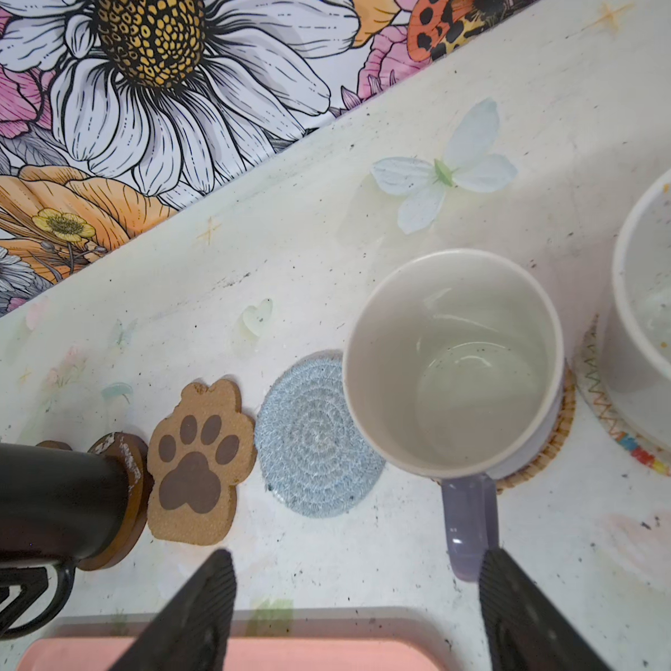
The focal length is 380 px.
If you compare the bare grey-blue woven coaster at (315, 434) and the bare paw-shaped coaster at (201, 459), the one nearest the gripper jaws is the bare grey-blue woven coaster.
To line the gripper up with the lavender mug at (452, 359), it needs to move 5.5 centimeters to the right.
Taken left-right from the claw, the black mug at (22, 499) is located 22.8 centimeters to the left.
Centering the tool tip on the brown disc coaster at (128, 465) calls for a sideways translation of 20.4 centimeters to the left.
Measured along the approach axis, the fingertips are short of the lavender mug at (452, 359) by 13.7 centimeters.
